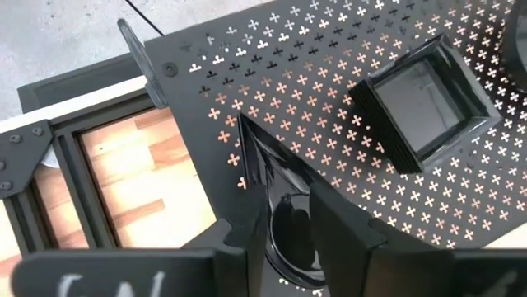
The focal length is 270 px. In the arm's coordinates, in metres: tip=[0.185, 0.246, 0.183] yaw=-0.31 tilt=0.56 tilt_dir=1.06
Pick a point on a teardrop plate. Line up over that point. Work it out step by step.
Teardrop plate: pixel (265, 165)
Spot straight below the gripper: (270, 200)
Gap right in the image ≈ -0.003 m
Gap up in the image ≈ 0.020 m
Image right, in the arm's axes = (cos(yaw), sin(yaw)) = (cos(-0.31), sin(-0.31)) = (0.952, -0.305)
Image up, in the arm's axes = (-sin(yaw), cos(yaw)) = (0.305, 0.952)
Move = gap right · image right + gap up · image up = -0.003 · (0.952, -0.305) + 0.020 · (0.305, 0.952) = (0.003, 0.020) m
Goal = tip + move = (0.185, 0.246) + (0.003, 0.020) = (0.188, 0.266) m
Length of the move = √(0.003² + 0.020²) = 0.02022 m
Lined up before the move (within 0.02 m)? 0.02022 ≥ 0.02, so no
